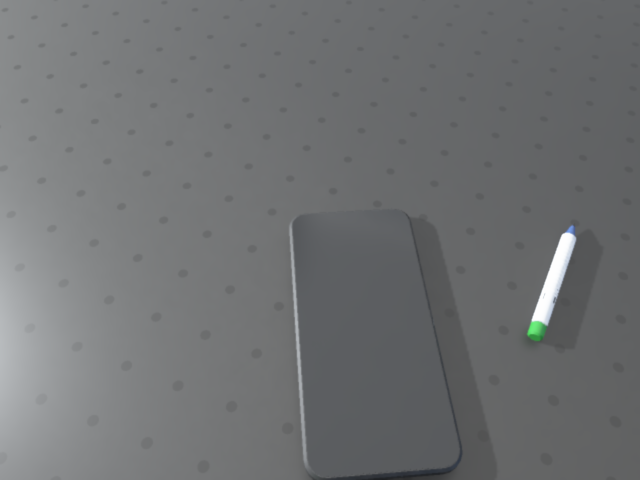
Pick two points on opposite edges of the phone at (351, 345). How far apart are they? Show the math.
Real size ≈ 7.5 cm
Endpoints: (297, 349), (437, 340)
Size in pixels = sqrt((437 - 297)^2 + (349 - 340)^2) = 140 px
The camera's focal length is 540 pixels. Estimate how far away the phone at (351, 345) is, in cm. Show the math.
Depth = focal length * real size / size in pixels = 540 * 7.5 / 140 = 28.9 cm
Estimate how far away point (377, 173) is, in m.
0.371
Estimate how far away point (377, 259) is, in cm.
32.0
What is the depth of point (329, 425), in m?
0.263
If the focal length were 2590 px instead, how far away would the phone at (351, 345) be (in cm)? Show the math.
Depth = focal length * real size / size in pixels = 2590 * 7.5 / 140 = 138.8 cm
